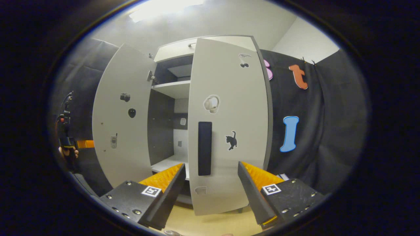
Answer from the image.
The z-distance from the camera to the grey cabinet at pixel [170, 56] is 411 mm.
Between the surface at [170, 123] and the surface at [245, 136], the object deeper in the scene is the surface at [170, 123].
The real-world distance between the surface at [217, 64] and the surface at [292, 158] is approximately 915 mm.
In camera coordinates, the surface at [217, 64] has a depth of 297 mm.
